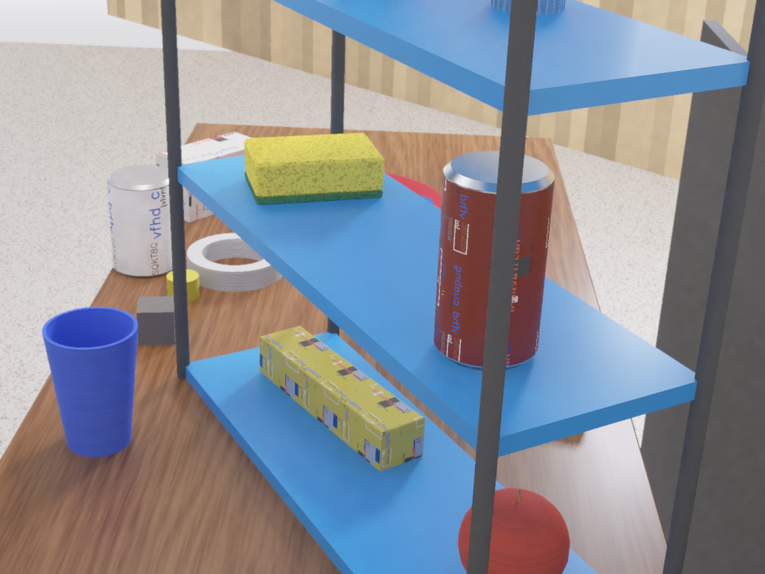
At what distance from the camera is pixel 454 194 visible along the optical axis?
2.304 ft

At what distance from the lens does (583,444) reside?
1.062 metres

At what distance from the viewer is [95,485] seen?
982 mm

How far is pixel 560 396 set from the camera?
0.715 metres

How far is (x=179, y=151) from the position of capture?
1050mm

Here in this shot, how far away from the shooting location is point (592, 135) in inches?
176.48

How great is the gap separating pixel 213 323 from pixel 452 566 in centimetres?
46.2

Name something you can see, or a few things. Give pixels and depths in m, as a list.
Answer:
- sponge [313,168]: 0.976 m
- cup [93,376]: 0.977 m

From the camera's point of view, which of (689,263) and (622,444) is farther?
(689,263)

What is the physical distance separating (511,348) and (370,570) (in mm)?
237

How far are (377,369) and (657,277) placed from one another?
249.0cm

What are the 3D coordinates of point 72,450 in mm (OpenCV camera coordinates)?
(-262, 138, 1023)

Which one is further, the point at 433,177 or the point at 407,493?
the point at 433,177

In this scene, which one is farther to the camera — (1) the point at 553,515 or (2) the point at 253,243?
(2) the point at 253,243

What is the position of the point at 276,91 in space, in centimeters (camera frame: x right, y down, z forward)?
(-44.9, -83.2, 513.8)

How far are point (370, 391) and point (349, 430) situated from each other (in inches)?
1.52

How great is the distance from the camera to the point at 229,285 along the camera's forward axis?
131.7 centimetres

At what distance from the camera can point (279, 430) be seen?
1.043 m
